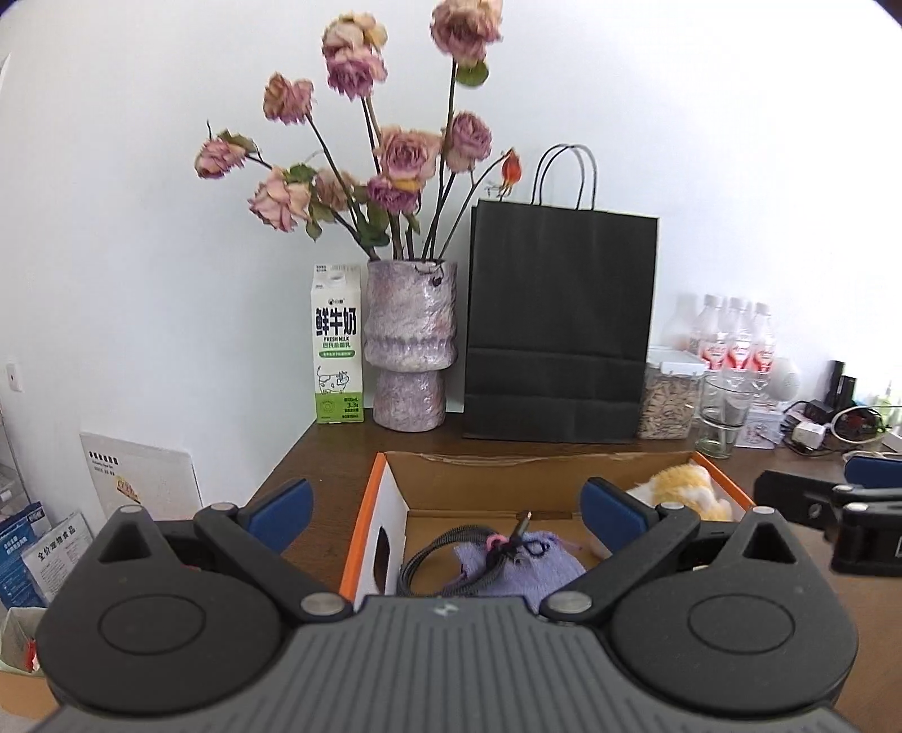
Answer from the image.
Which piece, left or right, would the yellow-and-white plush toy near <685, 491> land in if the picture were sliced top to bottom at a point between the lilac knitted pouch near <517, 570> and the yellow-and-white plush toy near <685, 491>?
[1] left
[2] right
2
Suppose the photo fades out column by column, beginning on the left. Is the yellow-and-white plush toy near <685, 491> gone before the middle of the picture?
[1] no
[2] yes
1
